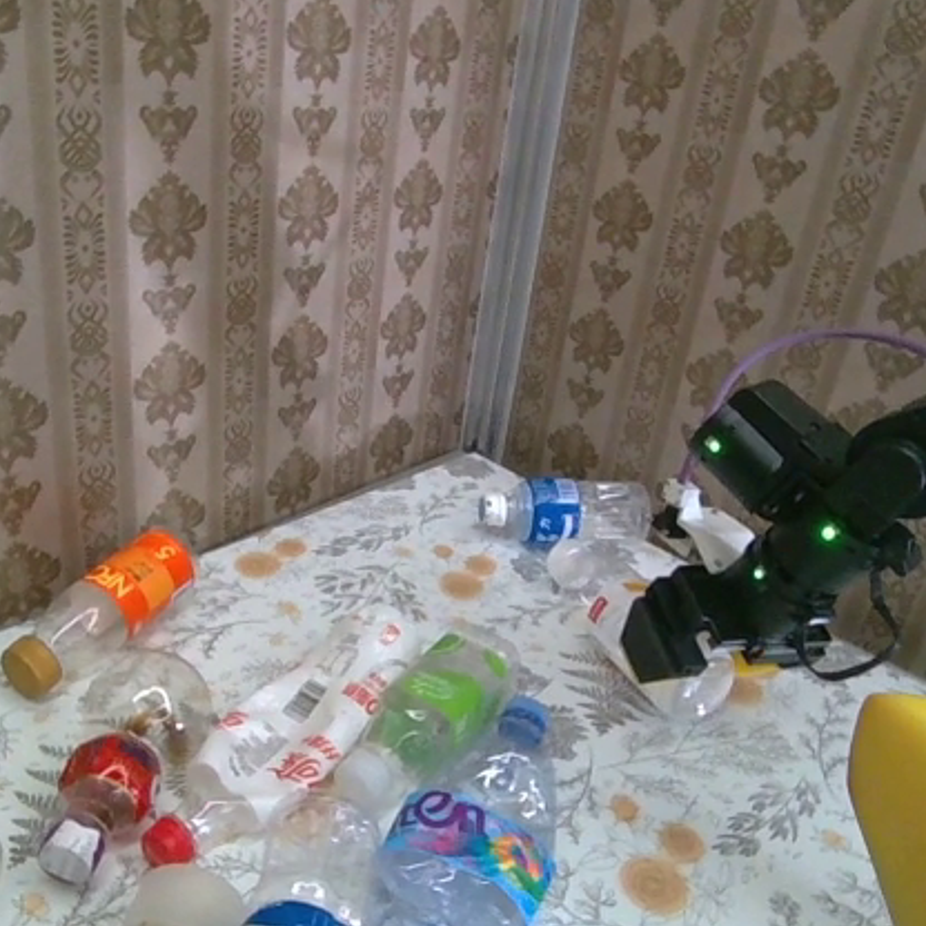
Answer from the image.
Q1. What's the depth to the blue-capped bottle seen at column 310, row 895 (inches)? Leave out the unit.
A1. 16.5

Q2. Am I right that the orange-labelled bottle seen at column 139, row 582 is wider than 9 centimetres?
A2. no

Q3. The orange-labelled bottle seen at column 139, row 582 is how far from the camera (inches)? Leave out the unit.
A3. 25.3

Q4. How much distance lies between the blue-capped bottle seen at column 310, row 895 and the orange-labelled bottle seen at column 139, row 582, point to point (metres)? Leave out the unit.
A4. 0.290

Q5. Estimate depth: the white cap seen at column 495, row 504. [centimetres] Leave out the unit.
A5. 82.3

